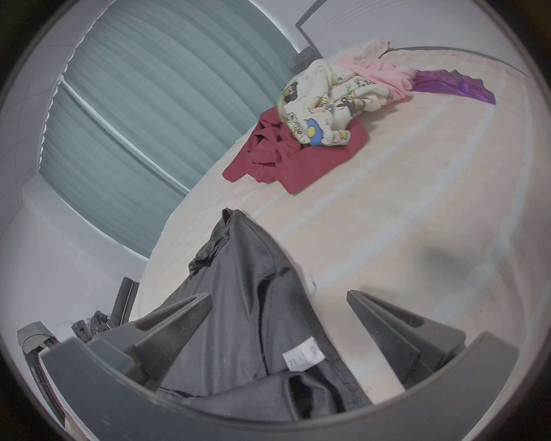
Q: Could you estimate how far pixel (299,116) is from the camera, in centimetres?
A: 19.6 cm
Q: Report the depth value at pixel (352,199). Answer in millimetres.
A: 152 mm
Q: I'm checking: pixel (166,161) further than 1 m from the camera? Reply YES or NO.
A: YES
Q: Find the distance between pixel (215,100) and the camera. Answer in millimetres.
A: 1064 mm
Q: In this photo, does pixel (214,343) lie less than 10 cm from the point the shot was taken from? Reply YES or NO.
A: NO
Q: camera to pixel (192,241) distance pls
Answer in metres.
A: 0.416 m
